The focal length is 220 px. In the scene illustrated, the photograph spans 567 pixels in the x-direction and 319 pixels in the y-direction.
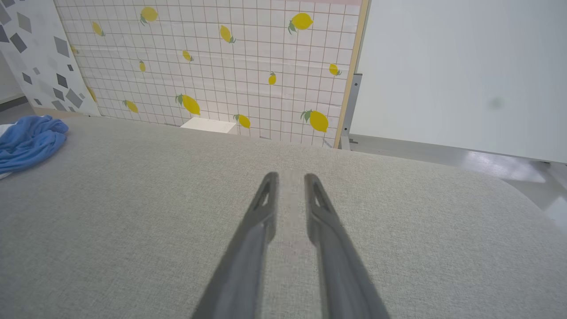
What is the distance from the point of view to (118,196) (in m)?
0.292

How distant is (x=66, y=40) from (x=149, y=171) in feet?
3.667

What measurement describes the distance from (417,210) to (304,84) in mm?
661

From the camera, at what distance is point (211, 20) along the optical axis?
0.784 meters

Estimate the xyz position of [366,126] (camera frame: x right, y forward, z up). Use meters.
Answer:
(0.405, 1.056, 0.154)

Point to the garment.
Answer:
(26, 141)

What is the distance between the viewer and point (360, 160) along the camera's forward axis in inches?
16.19

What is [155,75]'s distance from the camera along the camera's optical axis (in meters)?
0.953

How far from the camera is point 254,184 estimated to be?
0.327 m

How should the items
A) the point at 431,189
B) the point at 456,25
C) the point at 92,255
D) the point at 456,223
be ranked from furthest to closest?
the point at 456,25
the point at 431,189
the point at 456,223
the point at 92,255

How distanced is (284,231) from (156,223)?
0.154m

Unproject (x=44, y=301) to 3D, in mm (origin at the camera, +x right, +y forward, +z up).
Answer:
(-224, 188, -133)

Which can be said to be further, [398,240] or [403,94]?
[403,94]

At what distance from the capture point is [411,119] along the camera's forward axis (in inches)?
39.10

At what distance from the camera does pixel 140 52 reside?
906 mm

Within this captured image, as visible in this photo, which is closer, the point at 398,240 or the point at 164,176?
the point at 398,240

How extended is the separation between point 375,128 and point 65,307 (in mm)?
1115

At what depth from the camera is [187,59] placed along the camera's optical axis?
883 millimetres
